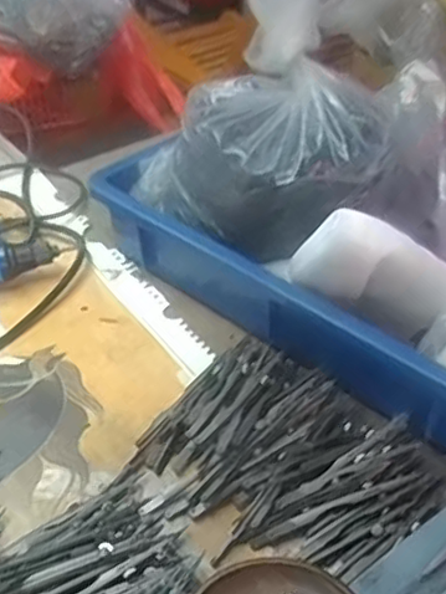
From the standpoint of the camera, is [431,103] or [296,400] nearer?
[296,400]

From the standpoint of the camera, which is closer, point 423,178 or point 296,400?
point 296,400

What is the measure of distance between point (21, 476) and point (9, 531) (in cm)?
4.5

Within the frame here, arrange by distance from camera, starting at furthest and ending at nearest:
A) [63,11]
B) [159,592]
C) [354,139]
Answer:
[63,11], [354,139], [159,592]

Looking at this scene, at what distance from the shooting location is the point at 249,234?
0.581 metres

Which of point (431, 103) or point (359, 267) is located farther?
point (431, 103)

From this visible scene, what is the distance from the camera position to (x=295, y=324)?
55.2cm

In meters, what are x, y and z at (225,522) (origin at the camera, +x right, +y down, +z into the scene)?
(0.002, 0.150, 0.483)

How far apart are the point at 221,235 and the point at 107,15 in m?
0.542

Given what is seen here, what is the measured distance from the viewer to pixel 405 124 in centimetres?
61.2

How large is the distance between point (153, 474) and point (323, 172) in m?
0.243

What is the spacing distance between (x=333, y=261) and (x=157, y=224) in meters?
0.175

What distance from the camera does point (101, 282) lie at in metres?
0.673

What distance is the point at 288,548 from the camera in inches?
18.33

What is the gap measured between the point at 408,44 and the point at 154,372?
49.2cm

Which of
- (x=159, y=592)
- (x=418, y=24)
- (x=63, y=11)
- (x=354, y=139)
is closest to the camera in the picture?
(x=159, y=592)

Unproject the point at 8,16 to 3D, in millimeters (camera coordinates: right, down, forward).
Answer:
(-263, -339, 963)

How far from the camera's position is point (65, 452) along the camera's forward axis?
20.85 inches

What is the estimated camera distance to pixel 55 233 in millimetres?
717

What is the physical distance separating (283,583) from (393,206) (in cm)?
31.0

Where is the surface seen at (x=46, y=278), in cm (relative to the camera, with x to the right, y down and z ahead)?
(-15.7, -1.4, 67.6)

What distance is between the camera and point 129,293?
0.667 m

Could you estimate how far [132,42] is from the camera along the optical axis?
1065 mm
